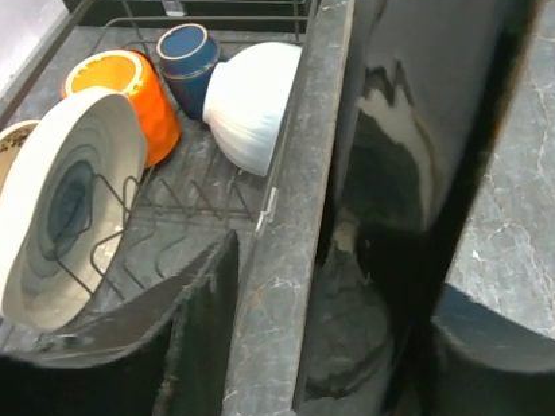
Q1. I need to know: is pixel (105, 222) over 20 cm from the camera?
A1. Yes

Q2. Does pixel (80, 311) lie farther from the camera than pixel (209, 415)?
A2. Yes

Q3. which one closer to camera, pixel (27, 298) or pixel (521, 168)?
A3. Pixel (27, 298)

Q4. From where this photo was taken, how far away is pixel (61, 206)?
A4. 40.0 cm

Q5. Given 25 cm, is pixel (476, 252) nearer the camera than that?
A5. No

